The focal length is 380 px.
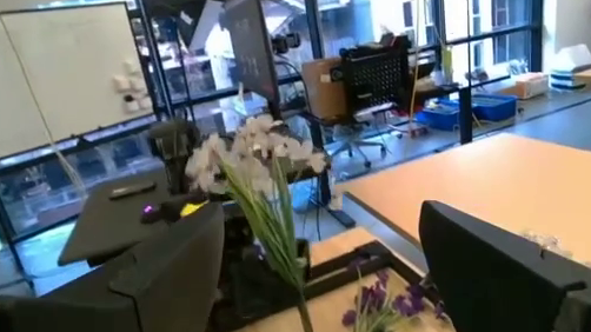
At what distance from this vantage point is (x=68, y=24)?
2.718 meters

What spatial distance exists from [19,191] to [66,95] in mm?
823

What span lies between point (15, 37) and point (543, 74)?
229.44 inches

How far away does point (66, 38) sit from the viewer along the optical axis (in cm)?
271.9

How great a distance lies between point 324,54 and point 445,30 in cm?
167.0

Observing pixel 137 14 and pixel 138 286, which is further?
pixel 137 14

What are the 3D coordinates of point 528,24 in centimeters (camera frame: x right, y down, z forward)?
(316.6, -193.2, 513.5)

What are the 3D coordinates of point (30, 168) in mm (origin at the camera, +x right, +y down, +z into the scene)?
(-2005, 22, 2849)

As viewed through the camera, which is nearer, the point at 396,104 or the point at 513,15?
the point at 396,104

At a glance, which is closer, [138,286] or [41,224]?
[138,286]

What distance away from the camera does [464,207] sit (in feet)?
3.425

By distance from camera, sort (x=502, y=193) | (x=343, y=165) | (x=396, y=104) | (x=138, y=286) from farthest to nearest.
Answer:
1. (x=343, y=165)
2. (x=396, y=104)
3. (x=502, y=193)
4. (x=138, y=286)

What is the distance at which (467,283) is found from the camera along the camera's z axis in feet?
0.275

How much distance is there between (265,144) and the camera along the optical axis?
35.7cm

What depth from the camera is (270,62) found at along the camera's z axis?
1.051m

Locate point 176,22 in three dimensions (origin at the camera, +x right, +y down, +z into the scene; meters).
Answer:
(-1.030, -1.235, 3.242)

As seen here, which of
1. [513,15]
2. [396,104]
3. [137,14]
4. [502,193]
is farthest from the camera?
[513,15]

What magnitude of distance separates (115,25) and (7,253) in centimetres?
201.5

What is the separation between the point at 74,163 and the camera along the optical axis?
2.989 m

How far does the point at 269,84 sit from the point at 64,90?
2.337m

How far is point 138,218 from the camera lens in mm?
1145

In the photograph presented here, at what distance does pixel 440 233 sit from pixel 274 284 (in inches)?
12.45

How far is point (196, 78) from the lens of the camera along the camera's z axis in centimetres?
348.5
